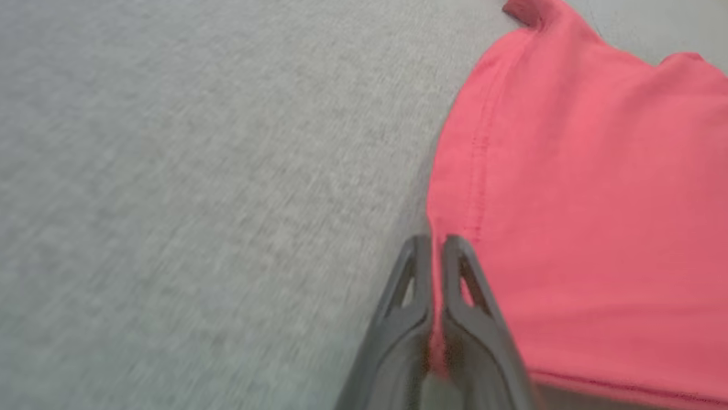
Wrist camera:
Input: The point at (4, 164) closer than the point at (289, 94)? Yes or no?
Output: yes
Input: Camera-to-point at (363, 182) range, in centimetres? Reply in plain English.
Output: From the viewpoint of this photo, the point at (363, 182) is 14.4 centimetres away.
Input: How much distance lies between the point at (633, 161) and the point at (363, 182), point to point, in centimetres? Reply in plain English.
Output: The distance of the point at (633, 161) from the point at (363, 182) is about 11.4 centimetres.
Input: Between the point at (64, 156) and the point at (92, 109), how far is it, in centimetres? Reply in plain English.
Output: The Euclidean distance from the point at (92, 109) to the point at (64, 156) measures 2.0 centimetres.
